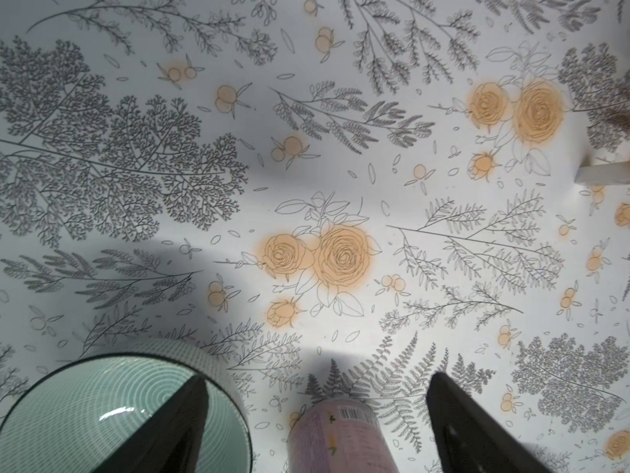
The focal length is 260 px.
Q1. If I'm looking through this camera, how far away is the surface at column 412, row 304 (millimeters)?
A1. 203 mm.

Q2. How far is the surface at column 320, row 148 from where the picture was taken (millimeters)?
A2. 175 mm.

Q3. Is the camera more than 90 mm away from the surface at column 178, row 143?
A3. Yep.

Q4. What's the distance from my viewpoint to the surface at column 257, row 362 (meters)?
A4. 0.192 m.

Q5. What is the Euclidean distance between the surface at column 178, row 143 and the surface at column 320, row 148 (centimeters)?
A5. 8.8 cm.

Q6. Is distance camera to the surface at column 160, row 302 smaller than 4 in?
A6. Nope.

